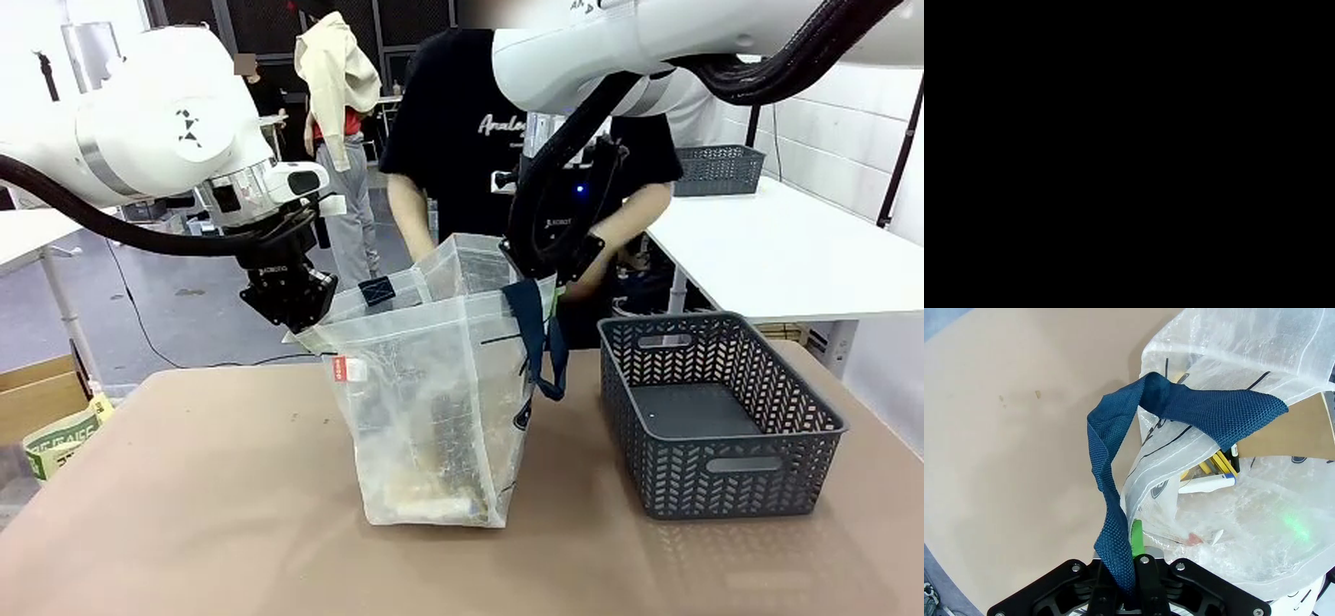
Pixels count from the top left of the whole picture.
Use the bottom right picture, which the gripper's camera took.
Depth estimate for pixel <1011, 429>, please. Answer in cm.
25.2 cm

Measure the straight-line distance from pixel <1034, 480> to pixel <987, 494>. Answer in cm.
7.1 cm

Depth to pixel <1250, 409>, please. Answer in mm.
95 mm

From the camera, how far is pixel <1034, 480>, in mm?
275 mm

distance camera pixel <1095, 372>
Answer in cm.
25.8 cm

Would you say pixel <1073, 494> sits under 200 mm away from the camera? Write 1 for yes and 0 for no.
0

